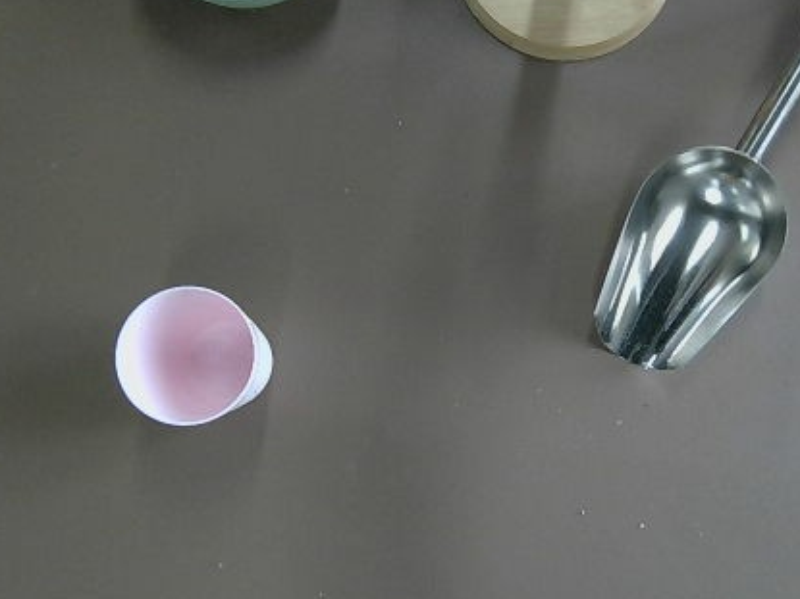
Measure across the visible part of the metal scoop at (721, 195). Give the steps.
True size ≈ 20.0 cm
Edge pixels: (638, 363), (781, 77)
Apparent size = √((781 − 638)² + (363 − 77)²) = 320 px
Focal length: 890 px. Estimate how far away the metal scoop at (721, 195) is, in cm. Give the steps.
Depth = focal length × true size ÷ apparent size = 890 × 20.0 ÷ 320 = 55.6 cm
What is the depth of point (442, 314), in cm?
57.9
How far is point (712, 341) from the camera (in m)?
0.588
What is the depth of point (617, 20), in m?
0.593
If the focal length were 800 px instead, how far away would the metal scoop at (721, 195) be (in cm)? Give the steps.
Depth = focal length × true size ÷ apparent size = 800 × 20.0 ÷ 320 = 50.0 cm
